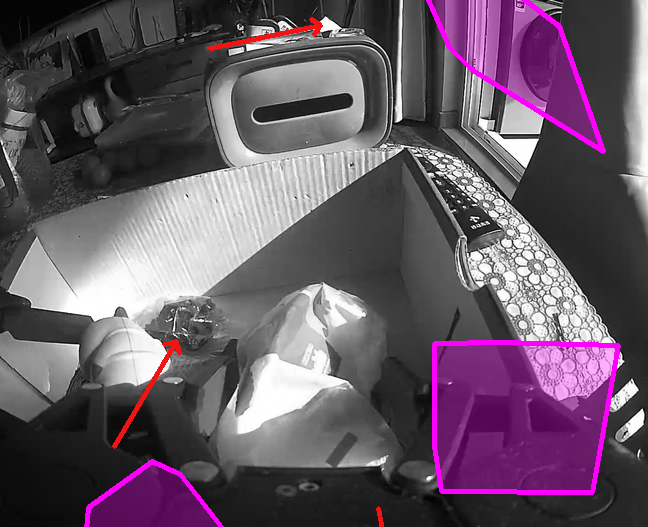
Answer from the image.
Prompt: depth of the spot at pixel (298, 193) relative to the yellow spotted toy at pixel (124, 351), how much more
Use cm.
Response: The spot at pixel (298, 193) is farther by 9.9 centimeters.

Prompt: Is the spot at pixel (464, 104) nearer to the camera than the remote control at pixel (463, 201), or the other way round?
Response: the remote control at pixel (463, 201)

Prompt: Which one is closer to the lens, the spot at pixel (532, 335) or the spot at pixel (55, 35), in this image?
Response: The spot at pixel (532, 335) is closer.

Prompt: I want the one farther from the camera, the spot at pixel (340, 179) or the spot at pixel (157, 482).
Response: The spot at pixel (340, 179) sits farther back.

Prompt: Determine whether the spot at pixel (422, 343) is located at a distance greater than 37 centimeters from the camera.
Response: no

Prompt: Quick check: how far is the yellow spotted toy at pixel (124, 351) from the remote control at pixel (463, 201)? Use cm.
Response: approx 31.5 centimeters

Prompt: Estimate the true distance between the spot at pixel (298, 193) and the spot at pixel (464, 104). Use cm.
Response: I get 149.6 centimeters.

